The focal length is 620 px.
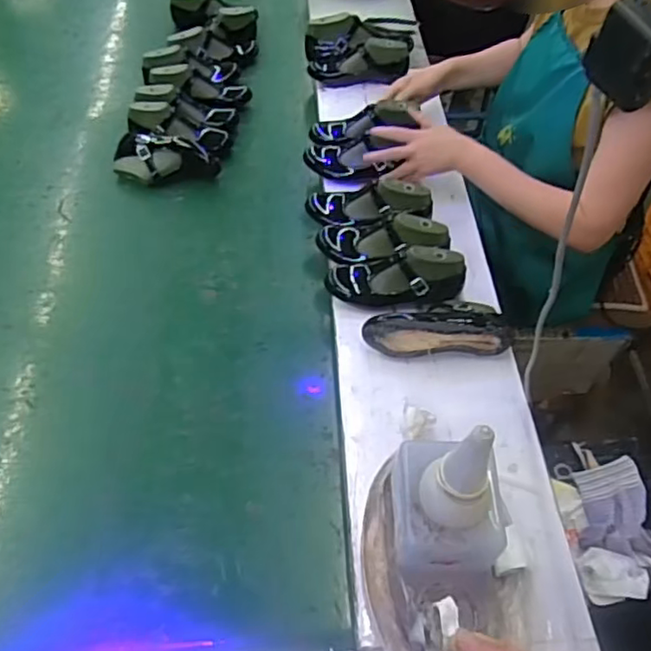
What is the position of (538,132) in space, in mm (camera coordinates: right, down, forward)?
(342, -311, 996)

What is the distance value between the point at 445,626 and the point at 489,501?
0.130 meters

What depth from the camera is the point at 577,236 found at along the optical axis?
0.957 m

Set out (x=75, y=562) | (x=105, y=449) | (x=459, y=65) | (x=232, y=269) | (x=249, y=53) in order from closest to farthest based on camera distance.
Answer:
1. (x=75, y=562)
2. (x=105, y=449)
3. (x=232, y=269)
4. (x=459, y=65)
5. (x=249, y=53)

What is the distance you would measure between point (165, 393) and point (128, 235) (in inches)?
13.49

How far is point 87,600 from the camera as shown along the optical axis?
28.33 inches

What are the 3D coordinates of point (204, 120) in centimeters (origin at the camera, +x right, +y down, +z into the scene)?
(-23.2, -39.4, 119.0)

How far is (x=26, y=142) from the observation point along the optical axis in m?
1.237

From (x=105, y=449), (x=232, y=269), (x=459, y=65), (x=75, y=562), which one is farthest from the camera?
(x=459, y=65)

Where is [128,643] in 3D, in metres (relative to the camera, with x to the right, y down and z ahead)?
(-0.220, 0.355, 0.690)

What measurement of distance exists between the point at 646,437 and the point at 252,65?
1.359 meters

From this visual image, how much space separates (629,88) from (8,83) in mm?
1355

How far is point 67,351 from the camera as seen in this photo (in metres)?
0.942

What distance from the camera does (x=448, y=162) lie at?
1.009m

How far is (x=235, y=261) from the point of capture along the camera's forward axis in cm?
104.4

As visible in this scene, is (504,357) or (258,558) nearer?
(258,558)

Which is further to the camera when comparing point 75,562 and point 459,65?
point 459,65

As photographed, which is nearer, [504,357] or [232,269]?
[504,357]

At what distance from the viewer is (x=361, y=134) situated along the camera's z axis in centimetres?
108.9

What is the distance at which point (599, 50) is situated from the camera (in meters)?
0.390

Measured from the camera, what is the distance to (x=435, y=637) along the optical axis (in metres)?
0.519

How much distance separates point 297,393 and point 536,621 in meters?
0.413

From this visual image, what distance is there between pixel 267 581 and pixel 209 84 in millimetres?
958
